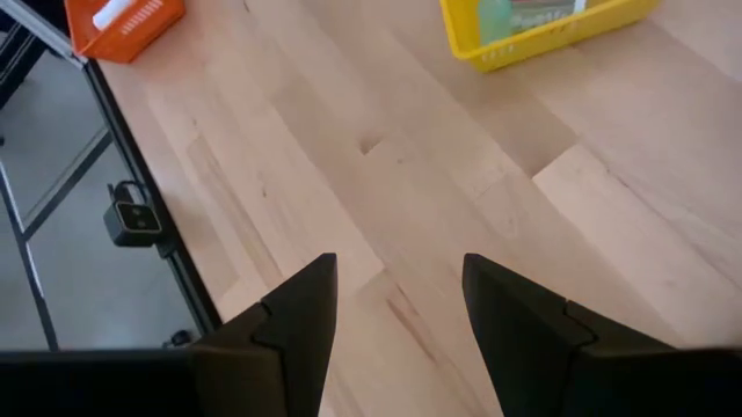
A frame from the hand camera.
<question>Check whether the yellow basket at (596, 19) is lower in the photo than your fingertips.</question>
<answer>No</answer>
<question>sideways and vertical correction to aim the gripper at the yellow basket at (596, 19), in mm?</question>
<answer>148 millimetres right, then 86 millimetres up</answer>
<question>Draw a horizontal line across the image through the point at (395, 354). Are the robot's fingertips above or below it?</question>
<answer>Above</answer>
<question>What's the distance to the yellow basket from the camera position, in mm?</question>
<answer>About 260 millimetres</answer>
